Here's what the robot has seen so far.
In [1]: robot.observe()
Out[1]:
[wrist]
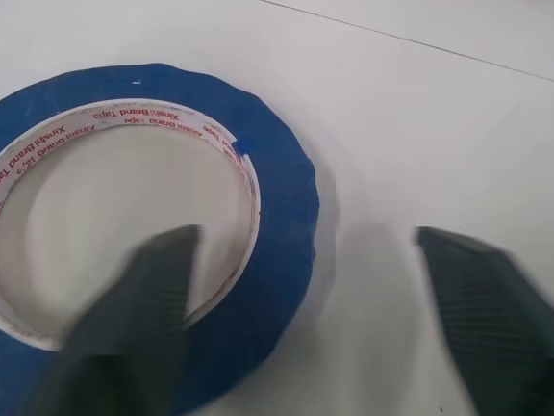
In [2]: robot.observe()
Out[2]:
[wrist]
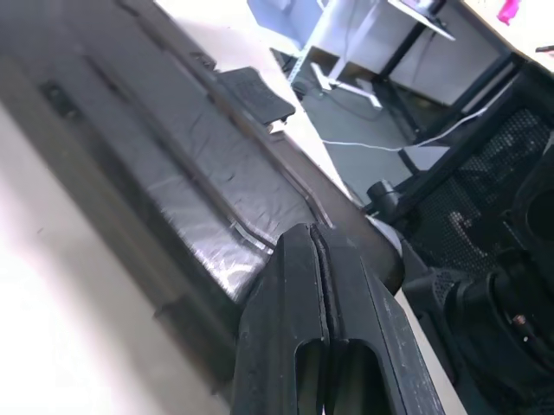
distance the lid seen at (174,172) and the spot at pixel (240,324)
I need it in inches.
About 2.4 inches.
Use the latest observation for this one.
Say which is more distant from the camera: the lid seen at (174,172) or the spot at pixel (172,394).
The lid seen at (174,172).
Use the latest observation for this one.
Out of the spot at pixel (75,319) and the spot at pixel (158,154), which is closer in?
The spot at pixel (75,319).
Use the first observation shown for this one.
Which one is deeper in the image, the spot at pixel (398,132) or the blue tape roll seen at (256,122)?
The spot at pixel (398,132).
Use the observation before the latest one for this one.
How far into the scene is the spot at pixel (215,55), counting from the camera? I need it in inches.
About 6.9 inches.
